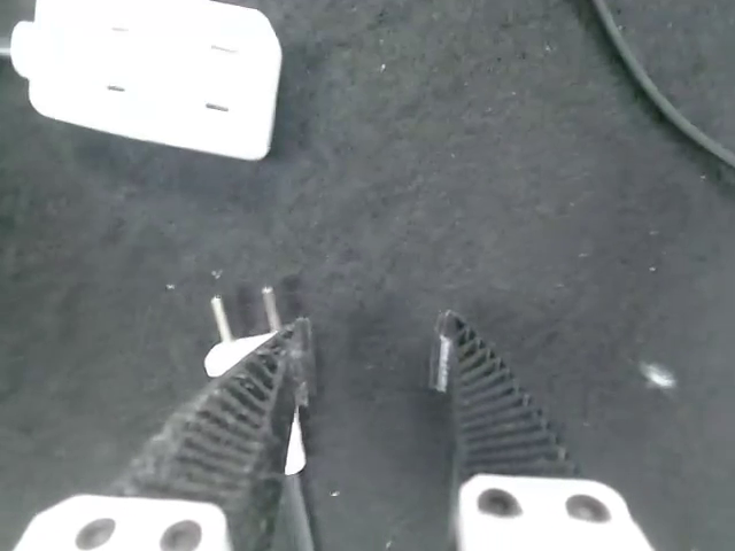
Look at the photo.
viewer distance to pixel (327, 281)	14.1 cm.
pixel (317, 312) to pixel (605, 288) straight line	8.3 cm.
pixel (272, 328) to pixel (327, 281) straight line	2.0 cm.
pixel (59, 76) camera depth	11.1 cm.
line length pixel (431, 98) to pixel (51, 419)	13.2 cm.
pixel (605, 288) camera range	15.1 cm.
depth reading for pixel (431, 98)	13.8 cm.
pixel (51, 419) z distance from camera	13.9 cm.
